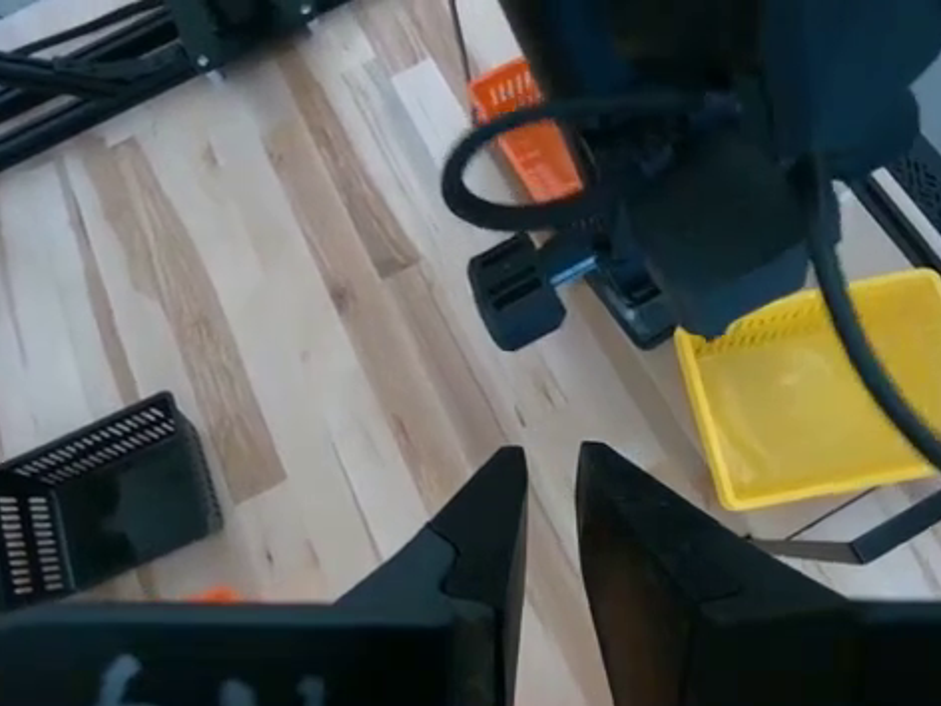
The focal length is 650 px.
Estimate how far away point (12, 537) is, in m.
0.475
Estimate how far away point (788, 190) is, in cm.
19.3
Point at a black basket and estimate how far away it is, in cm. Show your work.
Location: (104, 499)
Edges: (64, 437), (124, 570)
Size in pixels = sqrt((124 - 64)**2 + (570 - 437)**2) = 146 px
True size ~ 11.1 cm
Depth = focal length * true size / size in pixels = 650 * 11.1 / 146 = 49.4 cm
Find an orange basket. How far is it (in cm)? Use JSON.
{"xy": [503, 90], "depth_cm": 49.0}
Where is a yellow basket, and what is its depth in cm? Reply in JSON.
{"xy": [804, 441], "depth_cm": 40.7}
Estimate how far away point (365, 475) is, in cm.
49.3
